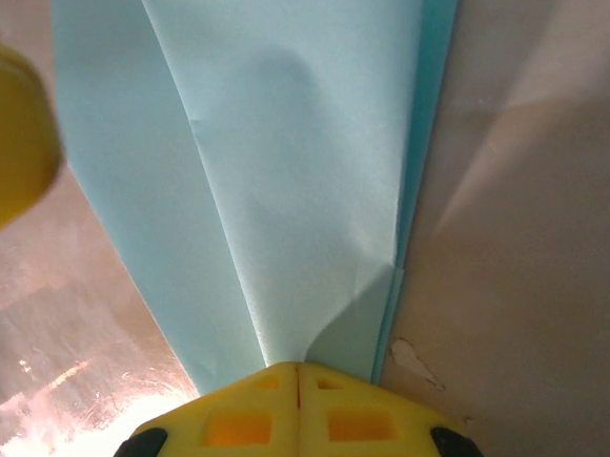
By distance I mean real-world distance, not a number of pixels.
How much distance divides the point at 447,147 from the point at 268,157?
0.033 meters

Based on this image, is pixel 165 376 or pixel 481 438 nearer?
pixel 481 438

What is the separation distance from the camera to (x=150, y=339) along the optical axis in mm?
122

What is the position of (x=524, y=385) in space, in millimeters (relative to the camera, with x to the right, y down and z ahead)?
(36, 26, 69)

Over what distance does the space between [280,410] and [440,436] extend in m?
0.026

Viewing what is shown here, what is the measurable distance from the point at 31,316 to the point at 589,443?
0.600 ft

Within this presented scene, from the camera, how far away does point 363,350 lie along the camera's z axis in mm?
83

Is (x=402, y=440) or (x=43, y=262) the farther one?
(x=43, y=262)

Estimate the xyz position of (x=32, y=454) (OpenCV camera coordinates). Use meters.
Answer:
(-0.140, 0.116, 0.206)

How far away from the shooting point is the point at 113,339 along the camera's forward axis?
5.26 inches

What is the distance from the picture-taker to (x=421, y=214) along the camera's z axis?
70 mm

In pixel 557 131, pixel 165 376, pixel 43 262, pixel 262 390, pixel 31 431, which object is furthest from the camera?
pixel 31 431

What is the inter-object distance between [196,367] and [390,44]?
0.309 feet

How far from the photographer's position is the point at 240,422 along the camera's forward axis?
0.236 ft

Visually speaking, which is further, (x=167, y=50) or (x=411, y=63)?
(x=167, y=50)

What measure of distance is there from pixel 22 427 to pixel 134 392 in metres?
0.117

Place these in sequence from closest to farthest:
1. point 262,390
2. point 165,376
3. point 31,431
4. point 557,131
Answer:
1. point 557,131
2. point 262,390
3. point 165,376
4. point 31,431

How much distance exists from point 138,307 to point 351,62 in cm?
9.3

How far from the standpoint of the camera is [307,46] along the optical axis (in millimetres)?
70

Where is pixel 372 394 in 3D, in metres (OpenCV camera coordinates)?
(0.012, 0.030, 0.075)

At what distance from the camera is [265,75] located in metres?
0.076

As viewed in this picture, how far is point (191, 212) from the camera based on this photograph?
0.320ft

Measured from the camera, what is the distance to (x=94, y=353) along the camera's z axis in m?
0.143
